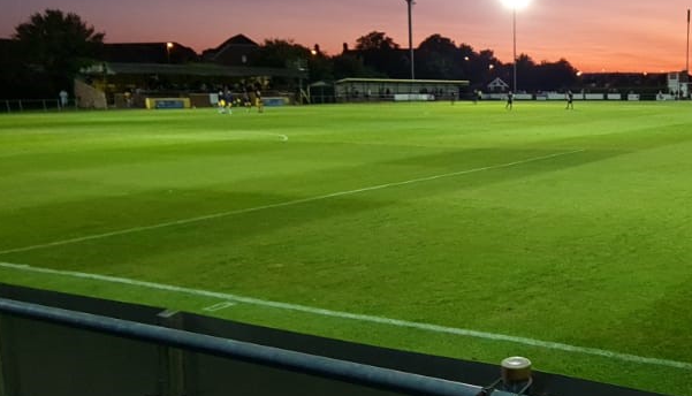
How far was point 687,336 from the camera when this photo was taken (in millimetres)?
6366

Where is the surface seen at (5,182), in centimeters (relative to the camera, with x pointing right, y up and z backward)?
(-752, 34, -1824)

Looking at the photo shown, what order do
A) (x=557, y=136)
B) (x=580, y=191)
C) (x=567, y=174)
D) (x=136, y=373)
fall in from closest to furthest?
(x=136, y=373) < (x=580, y=191) < (x=567, y=174) < (x=557, y=136)

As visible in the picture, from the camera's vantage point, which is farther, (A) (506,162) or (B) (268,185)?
(A) (506,162)

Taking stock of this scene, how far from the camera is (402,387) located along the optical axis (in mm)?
2241

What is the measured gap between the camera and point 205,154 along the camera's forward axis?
81.0ft

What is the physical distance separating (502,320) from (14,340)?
4.37 metres

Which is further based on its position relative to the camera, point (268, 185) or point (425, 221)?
point (268, 185)

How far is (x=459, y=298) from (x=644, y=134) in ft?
86.3

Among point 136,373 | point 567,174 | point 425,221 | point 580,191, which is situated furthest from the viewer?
point 567,174

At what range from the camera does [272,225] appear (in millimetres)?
12097

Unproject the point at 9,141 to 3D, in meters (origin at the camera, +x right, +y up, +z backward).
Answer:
(-13.03, 2.21, -32.04)

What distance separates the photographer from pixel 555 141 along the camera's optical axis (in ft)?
92.4

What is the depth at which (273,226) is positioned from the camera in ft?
39.4

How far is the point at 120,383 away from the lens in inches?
130

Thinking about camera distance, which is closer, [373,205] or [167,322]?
[167,322]

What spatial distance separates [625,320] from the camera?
22.5ft

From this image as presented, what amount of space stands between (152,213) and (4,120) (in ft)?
154

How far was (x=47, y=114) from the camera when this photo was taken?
222ft

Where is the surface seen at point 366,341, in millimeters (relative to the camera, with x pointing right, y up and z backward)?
(177, -1178, -6619)

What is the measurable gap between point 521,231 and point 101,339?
27.6 ft

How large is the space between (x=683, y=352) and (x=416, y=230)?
18.2 ft

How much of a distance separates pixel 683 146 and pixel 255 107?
57.1 meters
